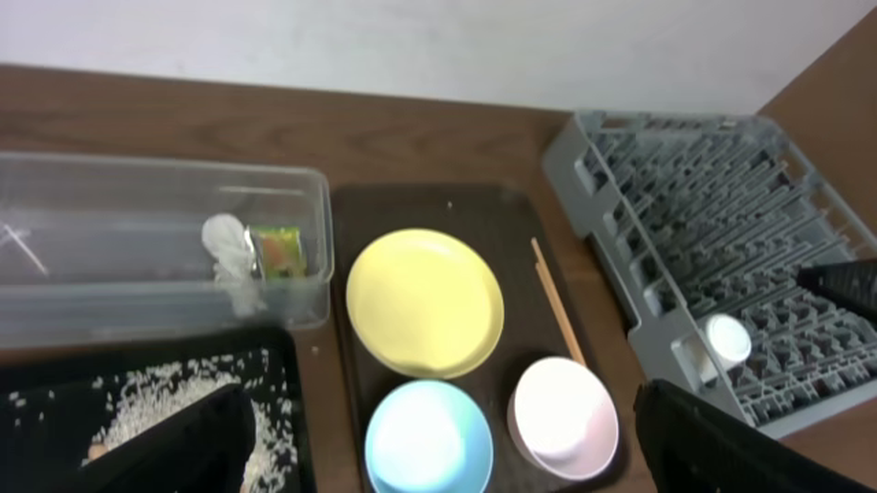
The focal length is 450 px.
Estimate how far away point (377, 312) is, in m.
0.497
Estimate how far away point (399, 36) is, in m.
0.610
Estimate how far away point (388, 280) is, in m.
0.521
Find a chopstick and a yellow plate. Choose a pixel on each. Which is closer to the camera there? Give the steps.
Chopstick: at (543, 271), depth ≈ 59.6 cm
Yellow plate: at (425, 296), depth ≈ 52.6 cm
Compare the depths: 52.6 < 59.6
Closer: yellow plate
